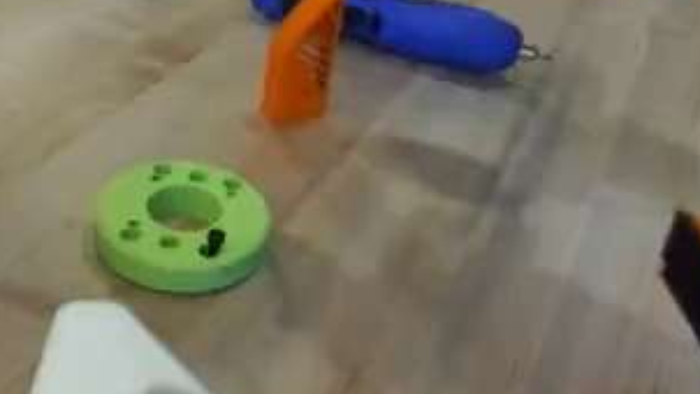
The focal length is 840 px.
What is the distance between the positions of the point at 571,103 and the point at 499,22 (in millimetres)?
80

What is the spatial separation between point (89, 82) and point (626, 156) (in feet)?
1.18

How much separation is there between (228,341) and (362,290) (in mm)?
79

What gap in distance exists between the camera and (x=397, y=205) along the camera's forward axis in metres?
0.49

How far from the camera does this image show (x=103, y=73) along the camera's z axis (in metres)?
0.55

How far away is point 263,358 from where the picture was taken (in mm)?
375

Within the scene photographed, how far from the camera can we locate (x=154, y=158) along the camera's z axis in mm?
484

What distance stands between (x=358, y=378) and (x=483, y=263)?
0.12 m

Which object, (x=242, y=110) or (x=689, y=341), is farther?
(x=242, y=110)

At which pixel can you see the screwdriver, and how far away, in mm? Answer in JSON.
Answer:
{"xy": [388, 22], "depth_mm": 625}

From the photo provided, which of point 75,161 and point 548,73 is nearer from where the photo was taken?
point 75,161

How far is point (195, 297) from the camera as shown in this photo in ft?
1.30

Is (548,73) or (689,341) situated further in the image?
(548,73)

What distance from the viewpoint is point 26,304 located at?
373 millimetres

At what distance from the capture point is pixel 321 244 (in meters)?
0.45

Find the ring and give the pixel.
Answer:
(179,221)

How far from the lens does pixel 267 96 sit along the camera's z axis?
53.5 centimetres

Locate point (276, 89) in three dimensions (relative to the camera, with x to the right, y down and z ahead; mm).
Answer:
(-46, -67, 525)

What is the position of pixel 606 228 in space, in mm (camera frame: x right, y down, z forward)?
(149, 19, 511)
